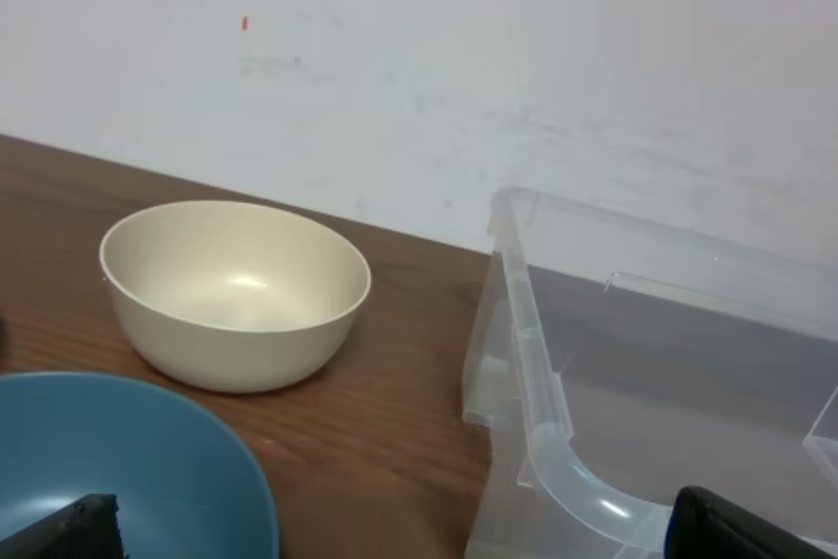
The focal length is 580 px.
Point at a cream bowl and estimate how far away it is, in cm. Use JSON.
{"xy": [240, 283], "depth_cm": 43.9}
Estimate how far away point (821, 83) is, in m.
0.496
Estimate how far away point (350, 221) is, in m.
0.607
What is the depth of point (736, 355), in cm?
41.8
